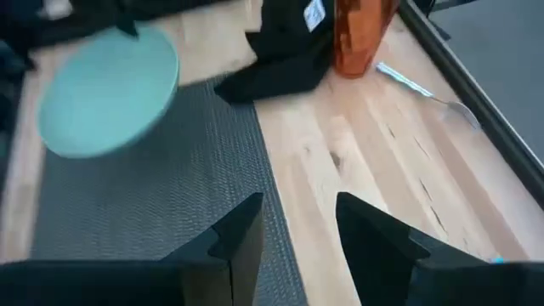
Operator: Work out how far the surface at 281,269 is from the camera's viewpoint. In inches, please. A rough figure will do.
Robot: 14 inches, roughly.
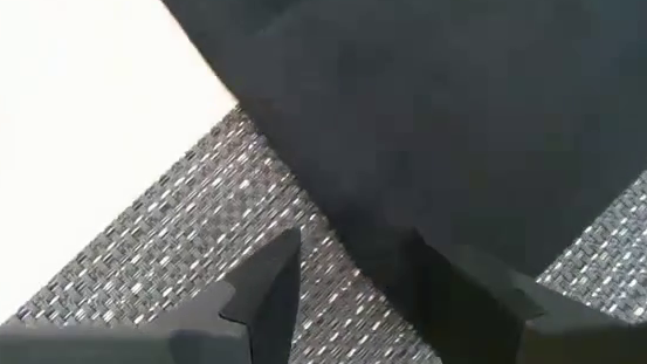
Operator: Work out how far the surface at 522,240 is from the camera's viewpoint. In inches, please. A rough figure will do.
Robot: 5 inches, roughly.
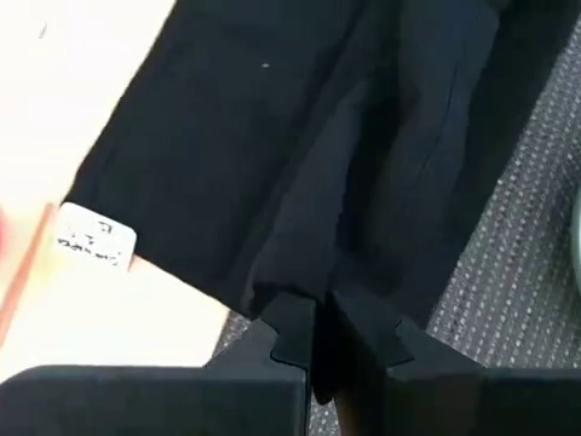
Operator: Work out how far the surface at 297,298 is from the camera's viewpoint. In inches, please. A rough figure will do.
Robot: 3 inches, roughly.
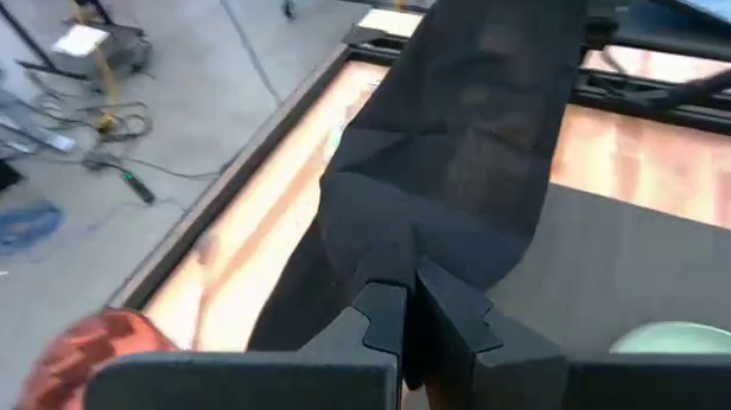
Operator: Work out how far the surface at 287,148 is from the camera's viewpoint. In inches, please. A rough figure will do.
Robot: 24 inches, roughly.
